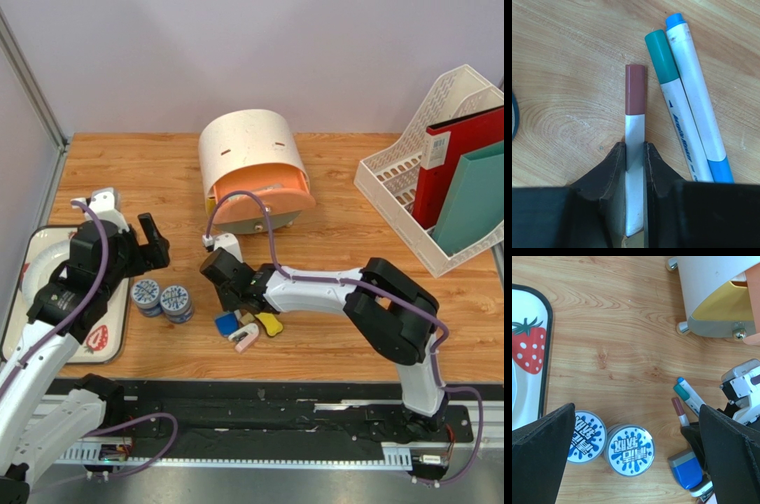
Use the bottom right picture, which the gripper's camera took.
### In a straight line, how far is the small blue block at 685,467 from the fingertips?
23.9 cm

### Gripper needs to go left or right to reach the strawberry-print tray at 536,318?
left

### Estimate the camera's range to the strawberry-print tray at 536,318.
33.5 cm

